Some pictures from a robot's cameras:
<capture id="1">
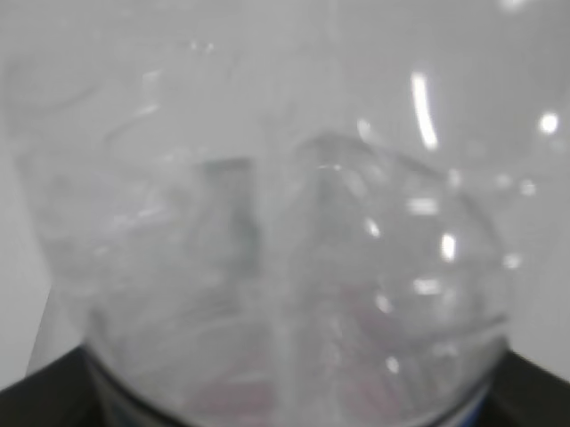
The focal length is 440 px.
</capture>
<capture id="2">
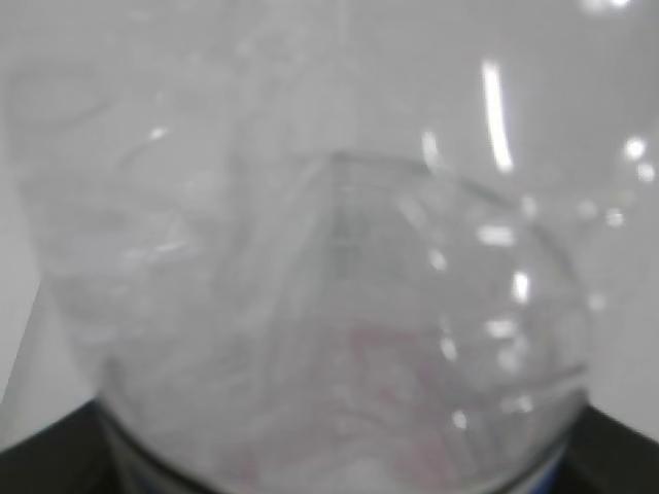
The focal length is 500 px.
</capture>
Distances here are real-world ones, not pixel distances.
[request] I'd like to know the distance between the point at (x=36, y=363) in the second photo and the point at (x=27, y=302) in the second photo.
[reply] ~4.8 cm
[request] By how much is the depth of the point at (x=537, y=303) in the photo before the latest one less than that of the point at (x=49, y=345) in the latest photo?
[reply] 11.4 cm
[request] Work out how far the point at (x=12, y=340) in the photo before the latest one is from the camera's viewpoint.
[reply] ~38.2 cm
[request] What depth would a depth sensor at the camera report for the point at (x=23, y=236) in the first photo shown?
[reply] ~39.8 cm
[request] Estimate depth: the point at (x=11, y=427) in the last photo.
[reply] ~37.3 cm
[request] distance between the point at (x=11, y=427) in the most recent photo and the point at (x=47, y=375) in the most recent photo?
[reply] ~4.2 cm
